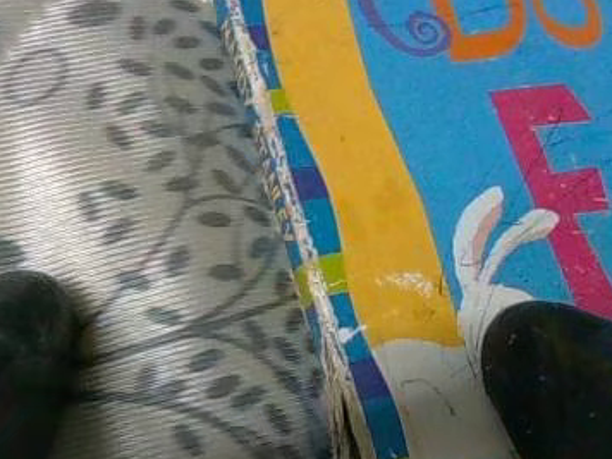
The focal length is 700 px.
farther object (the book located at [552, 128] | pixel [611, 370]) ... the book located at [552, 128]
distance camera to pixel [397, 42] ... 0.120 meters
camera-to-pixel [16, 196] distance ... 0.102 meters
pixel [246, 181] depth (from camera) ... 0.115 meters
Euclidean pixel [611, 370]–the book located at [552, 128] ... 0.060 meters
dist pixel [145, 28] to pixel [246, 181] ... 0.032 meters
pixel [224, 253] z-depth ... 0.108 meters
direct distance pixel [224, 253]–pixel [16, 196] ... 0.032 meters
